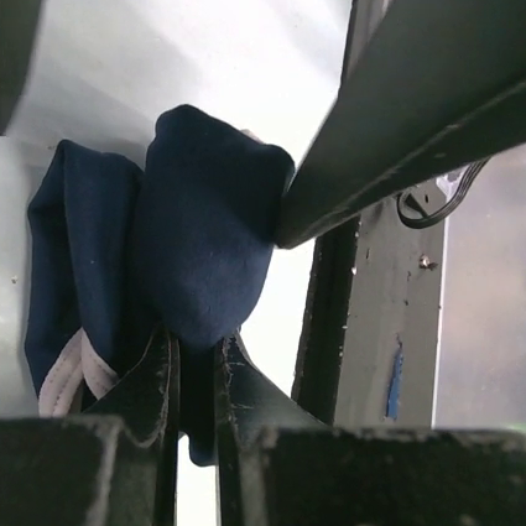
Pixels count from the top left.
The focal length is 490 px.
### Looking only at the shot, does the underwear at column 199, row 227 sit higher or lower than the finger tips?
Higher.

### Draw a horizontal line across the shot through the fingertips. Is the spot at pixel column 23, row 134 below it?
No.

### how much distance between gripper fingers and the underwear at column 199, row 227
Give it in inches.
1.7 inches.

